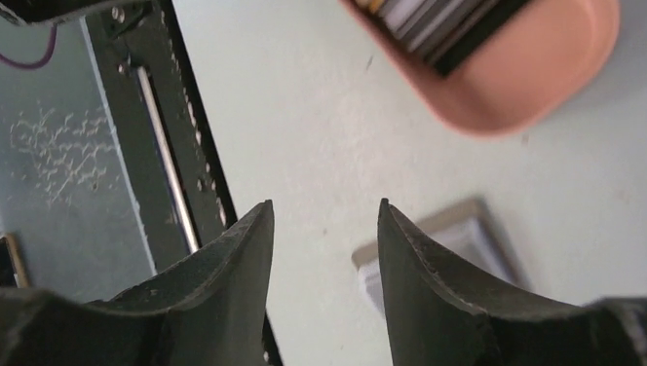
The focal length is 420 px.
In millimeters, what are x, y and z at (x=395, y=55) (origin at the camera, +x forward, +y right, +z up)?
(247, 43, 76)

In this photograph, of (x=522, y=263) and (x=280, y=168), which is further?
(x=280, y=168)

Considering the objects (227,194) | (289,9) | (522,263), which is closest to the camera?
(522,263)

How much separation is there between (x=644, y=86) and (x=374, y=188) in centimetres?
17.0

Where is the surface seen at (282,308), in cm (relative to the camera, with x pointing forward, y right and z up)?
(37.2, -3.6, -10.9)

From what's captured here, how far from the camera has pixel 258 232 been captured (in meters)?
0.11

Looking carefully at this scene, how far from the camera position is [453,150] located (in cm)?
27.3

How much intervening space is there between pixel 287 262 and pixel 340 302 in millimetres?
57

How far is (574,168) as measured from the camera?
238 millimetres

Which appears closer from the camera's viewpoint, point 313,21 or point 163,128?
point 313,21

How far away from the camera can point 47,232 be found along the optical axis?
0.57m

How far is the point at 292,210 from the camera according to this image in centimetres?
35.1

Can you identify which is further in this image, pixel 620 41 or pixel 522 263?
pixel 522 263

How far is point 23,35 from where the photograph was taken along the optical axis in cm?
53.9

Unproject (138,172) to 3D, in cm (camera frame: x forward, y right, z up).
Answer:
(44.6, -19.5, 1.1)

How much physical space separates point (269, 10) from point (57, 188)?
0.39 meters

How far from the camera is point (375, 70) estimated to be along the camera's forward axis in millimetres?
294

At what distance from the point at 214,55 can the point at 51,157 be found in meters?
0.31

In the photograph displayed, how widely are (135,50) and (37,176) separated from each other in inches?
10.68

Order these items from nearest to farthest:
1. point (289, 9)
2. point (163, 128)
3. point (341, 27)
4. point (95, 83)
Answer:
1. point (341, 27)
2. point (289, 9)
3. point (163, 128)
4. point (95, 83)

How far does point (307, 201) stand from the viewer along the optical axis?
0.34 metres

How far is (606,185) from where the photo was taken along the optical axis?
230 millimetres

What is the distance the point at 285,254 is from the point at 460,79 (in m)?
0.20
